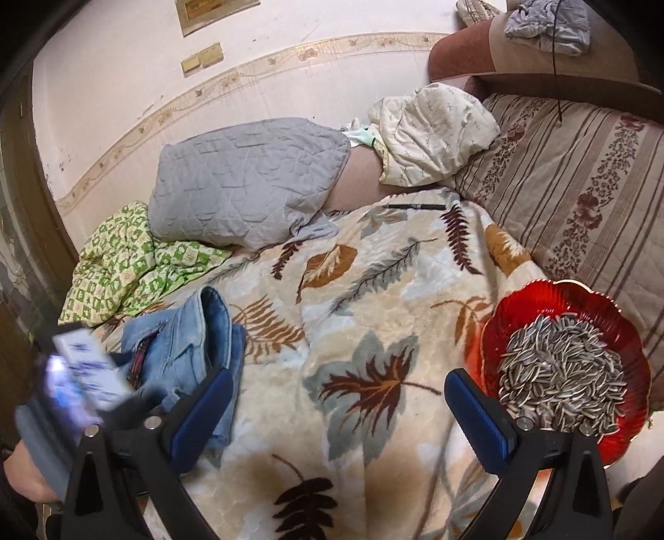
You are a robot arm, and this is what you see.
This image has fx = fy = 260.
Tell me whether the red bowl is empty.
No, the red bowl is not empty.
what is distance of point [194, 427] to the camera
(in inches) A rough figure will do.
I'd estimate 3 inches.
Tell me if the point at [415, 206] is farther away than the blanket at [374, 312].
yep
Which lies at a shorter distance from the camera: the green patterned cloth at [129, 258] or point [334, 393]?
point [334, 393]
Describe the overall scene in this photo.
A black gripper with blue pads reaches over a surface covered by a cream blanket with a leaf pattern. Folded denim, a green patterned cloth, a grey quilted pillow and a bundled cream item lie on it, with a red bowl of striped seeds on the right. A pale wall with a decorative border is behind, and a striped, flower-patterned cover is at the right.
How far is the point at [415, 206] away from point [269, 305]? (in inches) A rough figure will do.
About 16 inches.
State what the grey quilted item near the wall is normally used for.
Resting the head
